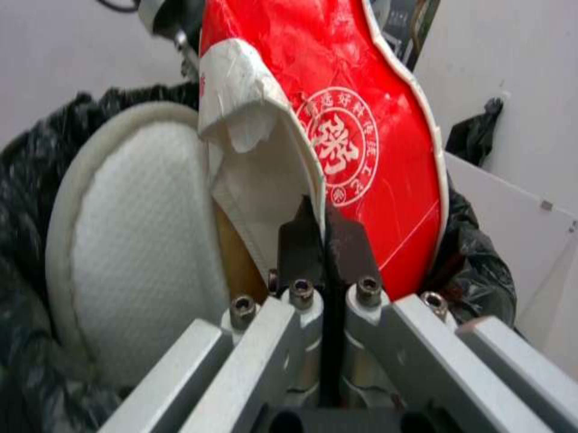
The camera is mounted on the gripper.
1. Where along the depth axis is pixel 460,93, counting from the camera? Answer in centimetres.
Pixel 460,93 sits 158.2 centimetres from the camera.
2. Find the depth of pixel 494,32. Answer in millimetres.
Seen from the camera, pixel 494,32 lies at a depth of 1446 millimetres.
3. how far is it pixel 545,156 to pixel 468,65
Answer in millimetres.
The vector from pixel 545,156 to pixel 468,65 has a length of 598 millimetres.
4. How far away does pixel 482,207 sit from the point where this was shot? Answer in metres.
From the viewpoint of this photo, pixel 482,207 is 0.916 metres away.
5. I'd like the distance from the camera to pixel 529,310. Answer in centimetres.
The distance between the lens and pixel 529,310 is 111.4 centimetres.
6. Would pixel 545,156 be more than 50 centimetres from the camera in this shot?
Yes.
